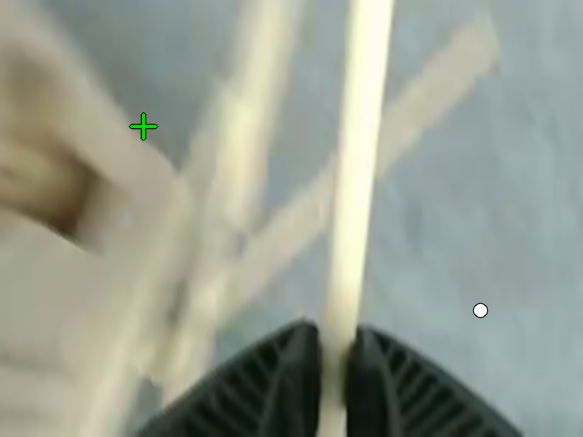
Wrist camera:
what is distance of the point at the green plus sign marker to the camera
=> around 0.30 m
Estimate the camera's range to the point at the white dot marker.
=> around 0.27 m
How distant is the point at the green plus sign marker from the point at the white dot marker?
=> around 0.15 m
